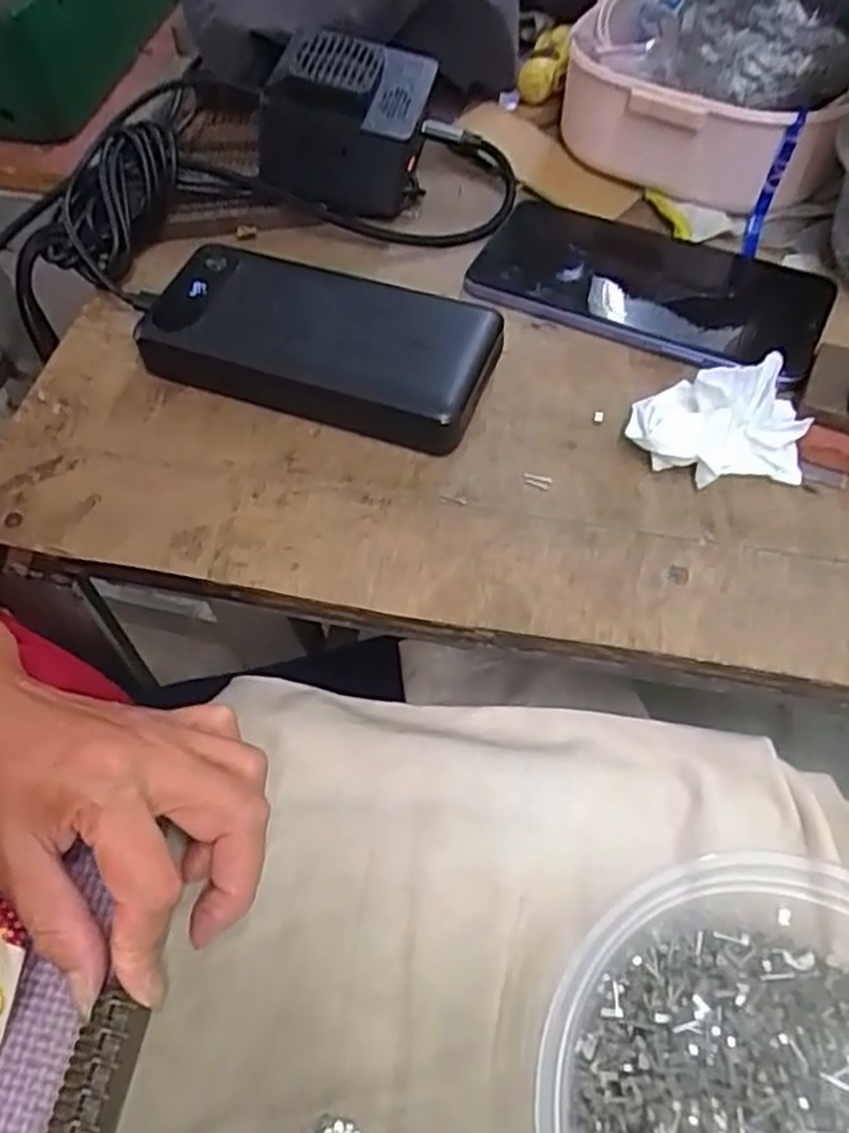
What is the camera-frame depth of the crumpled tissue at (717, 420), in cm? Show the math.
Edges: (626, 424), (811, 424)
True span parallel to the image plane ~ 7.5 cm
Span in pixels = 811 - 626 = 185 px
Focal length ~ 790 px
Depth = focal length * true span / span in pixels = 790 * 7.5 / 185 = 32.0 cm
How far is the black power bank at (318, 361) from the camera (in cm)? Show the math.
Edges: (151, 305), (483, 390)
True span parallel to the image plane ~ 15.5 cm
Span in pixels = sqrt((483 - 151)**2 + (390 - 305)**2) = 343 px
Depth = focal length * true span / span in pixels = 790 * 15.5 / 343 = 35.7 cm
